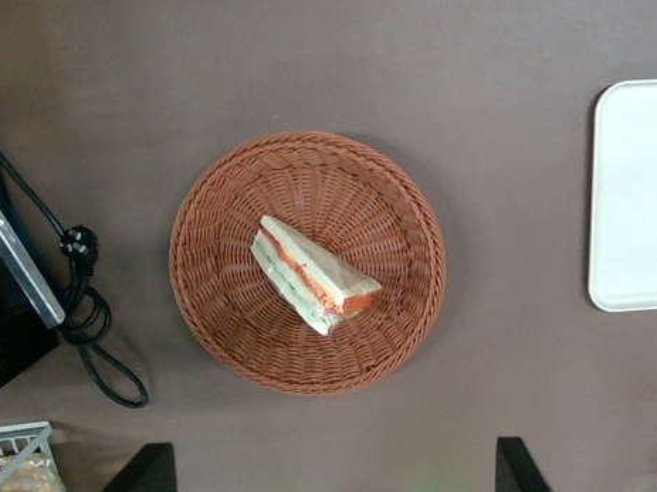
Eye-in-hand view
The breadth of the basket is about 29cm.
